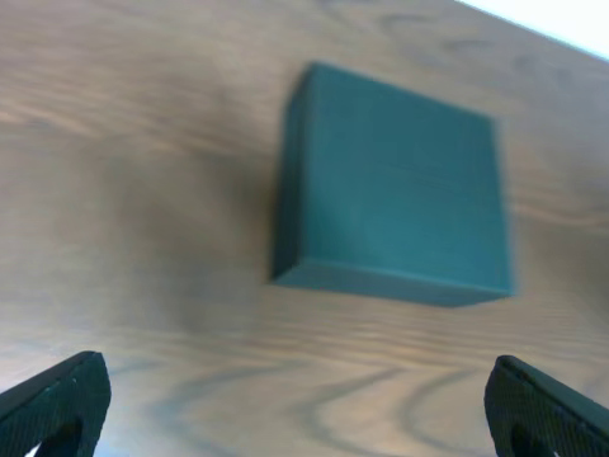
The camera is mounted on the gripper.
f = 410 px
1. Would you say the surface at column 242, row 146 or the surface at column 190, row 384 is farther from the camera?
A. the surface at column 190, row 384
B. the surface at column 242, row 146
B
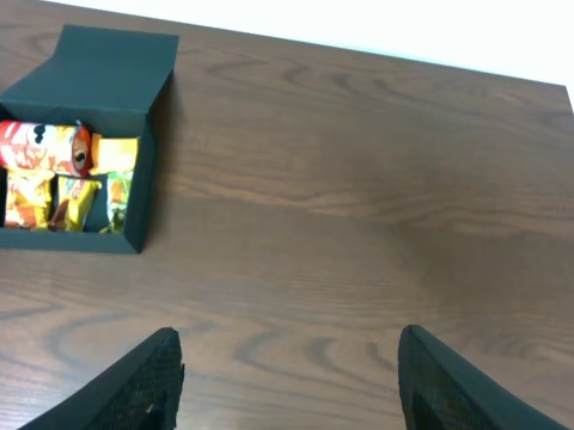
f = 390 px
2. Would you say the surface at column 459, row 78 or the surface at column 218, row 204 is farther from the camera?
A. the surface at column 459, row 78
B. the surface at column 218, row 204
A
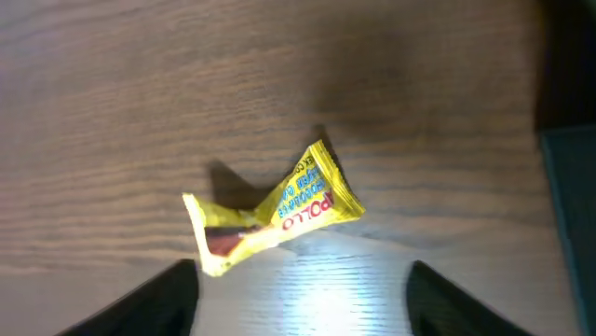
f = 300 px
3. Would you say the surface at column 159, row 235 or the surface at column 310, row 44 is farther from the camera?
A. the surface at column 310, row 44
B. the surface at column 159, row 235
B
